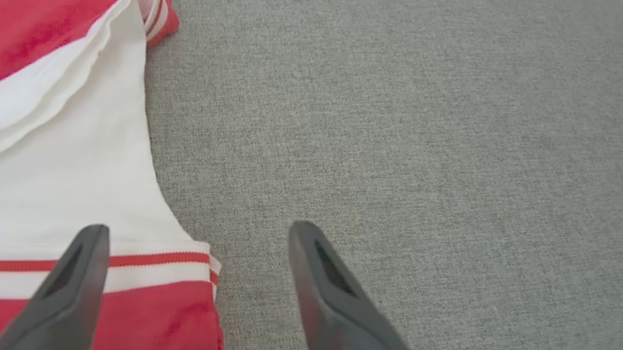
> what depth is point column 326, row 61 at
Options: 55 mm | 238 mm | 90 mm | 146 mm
238 mm
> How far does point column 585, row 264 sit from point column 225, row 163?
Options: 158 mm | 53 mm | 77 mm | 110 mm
158 mm
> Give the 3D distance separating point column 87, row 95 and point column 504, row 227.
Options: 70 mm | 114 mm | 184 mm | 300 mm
184 mm
